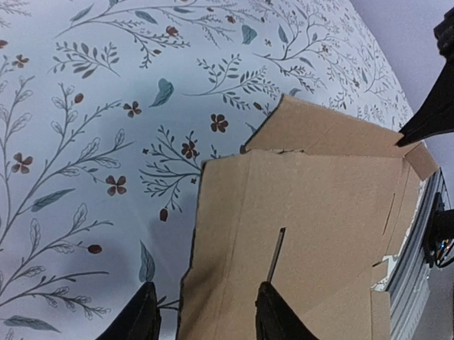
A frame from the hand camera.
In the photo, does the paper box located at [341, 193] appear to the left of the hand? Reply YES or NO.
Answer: NO
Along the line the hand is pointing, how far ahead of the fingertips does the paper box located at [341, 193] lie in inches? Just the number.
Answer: 2.9
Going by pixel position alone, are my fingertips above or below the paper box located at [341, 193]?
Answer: below
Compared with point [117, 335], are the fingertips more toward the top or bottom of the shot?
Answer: top
